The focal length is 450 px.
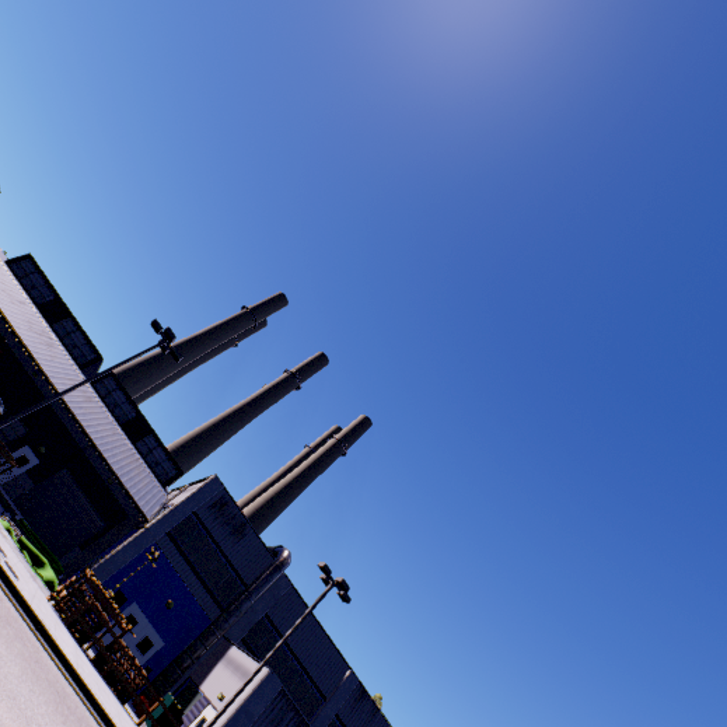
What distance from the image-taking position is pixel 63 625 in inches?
694

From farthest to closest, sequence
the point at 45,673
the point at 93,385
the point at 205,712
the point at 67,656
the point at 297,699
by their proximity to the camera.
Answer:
the point at 93,385 > the point at 297,699 > the point at 205,712 > the point at 67,656 > the point at 45,673

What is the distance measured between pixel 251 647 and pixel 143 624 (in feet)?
22.1

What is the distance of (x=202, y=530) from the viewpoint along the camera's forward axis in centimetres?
2860

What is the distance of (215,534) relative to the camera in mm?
28875

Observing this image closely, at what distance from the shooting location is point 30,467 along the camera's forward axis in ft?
100

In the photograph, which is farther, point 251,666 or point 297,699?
point 297,699

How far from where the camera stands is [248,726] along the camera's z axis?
1985 centimetres

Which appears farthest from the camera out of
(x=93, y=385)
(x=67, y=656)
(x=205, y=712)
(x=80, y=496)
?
(x=93, y=385)

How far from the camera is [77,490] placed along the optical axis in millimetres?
31775

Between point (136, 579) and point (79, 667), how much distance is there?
1198 centimetres

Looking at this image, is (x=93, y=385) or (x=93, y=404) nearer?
(x=93, y=404)

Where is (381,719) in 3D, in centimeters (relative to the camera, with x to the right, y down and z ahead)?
(110, 2408, 3126)

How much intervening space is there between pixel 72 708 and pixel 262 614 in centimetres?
1815

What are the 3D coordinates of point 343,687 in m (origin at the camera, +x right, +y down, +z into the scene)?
(-1.42, 21.35, 30.31)

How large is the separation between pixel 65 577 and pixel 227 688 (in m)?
11.3

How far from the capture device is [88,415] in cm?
2984

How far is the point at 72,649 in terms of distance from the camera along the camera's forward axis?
624 inches

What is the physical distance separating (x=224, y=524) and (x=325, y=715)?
44.5 ft

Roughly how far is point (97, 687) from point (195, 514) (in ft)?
43.1

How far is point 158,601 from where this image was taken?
86.0 feet

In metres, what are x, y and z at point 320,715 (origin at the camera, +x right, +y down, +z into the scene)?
(-2.87, 22.21, 29.01)

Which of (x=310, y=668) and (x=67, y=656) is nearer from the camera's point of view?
(x=67, y=656)
